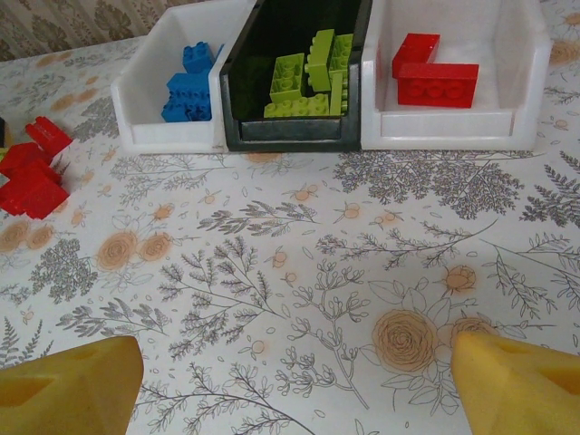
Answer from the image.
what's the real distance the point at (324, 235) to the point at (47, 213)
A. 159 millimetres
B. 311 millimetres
B

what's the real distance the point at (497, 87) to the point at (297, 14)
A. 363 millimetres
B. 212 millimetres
B

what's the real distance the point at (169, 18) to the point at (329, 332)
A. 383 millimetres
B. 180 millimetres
A

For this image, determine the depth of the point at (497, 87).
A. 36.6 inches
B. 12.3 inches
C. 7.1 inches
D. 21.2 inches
B

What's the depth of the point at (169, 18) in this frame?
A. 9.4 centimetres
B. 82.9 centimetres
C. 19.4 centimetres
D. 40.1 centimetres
D

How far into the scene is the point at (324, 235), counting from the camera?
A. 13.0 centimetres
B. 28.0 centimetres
B

